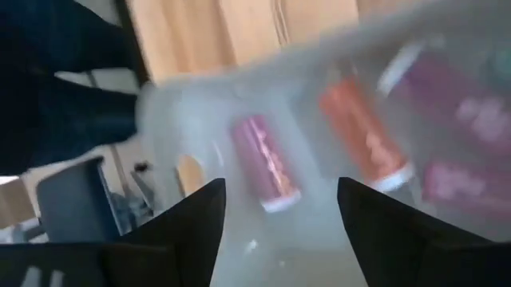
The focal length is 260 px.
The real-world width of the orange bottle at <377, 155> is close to 1 in.
